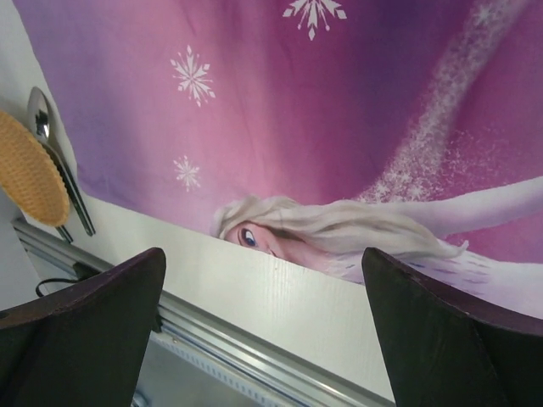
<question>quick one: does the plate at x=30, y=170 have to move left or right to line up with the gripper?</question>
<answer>right</answer>
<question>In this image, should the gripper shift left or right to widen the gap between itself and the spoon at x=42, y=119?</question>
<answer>right</answer>
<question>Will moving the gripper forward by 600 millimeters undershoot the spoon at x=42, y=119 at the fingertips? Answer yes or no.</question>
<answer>no</answer>
